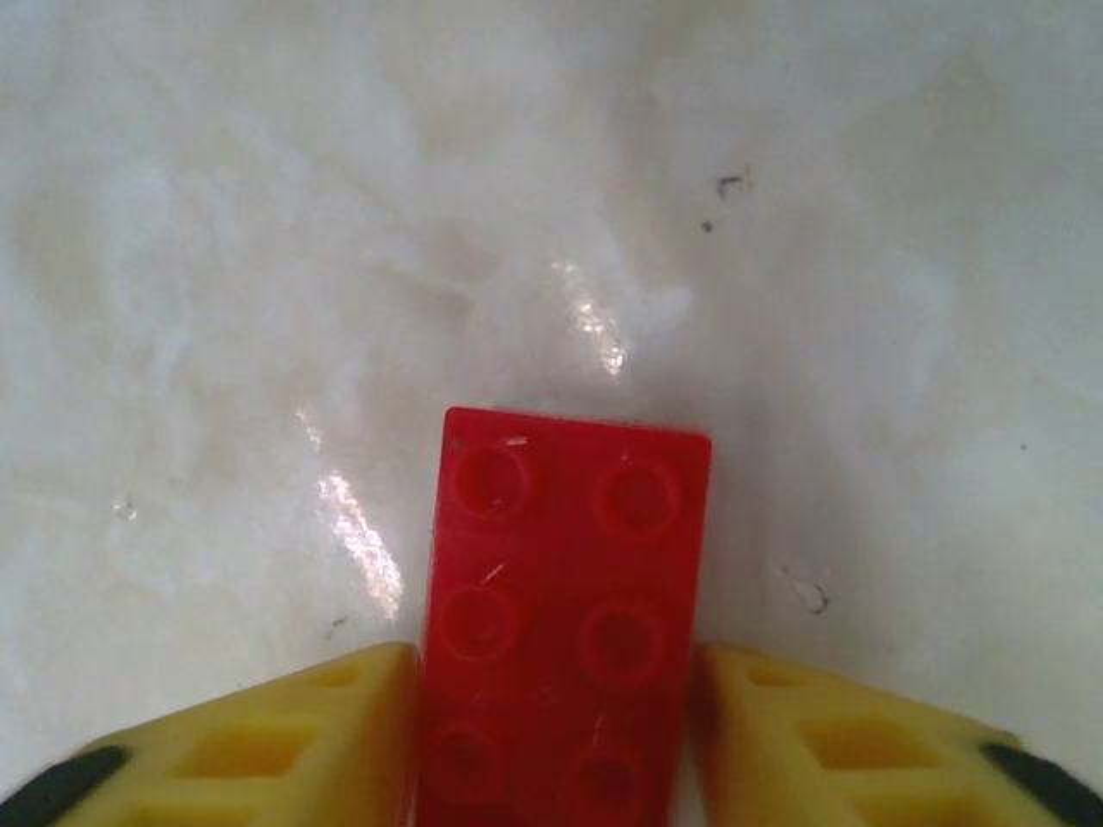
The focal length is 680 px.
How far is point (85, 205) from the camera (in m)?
0.11
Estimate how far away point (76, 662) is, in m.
0.11
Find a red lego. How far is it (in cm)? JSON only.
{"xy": [573, 521], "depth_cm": 7.9}
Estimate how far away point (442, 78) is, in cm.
10.1
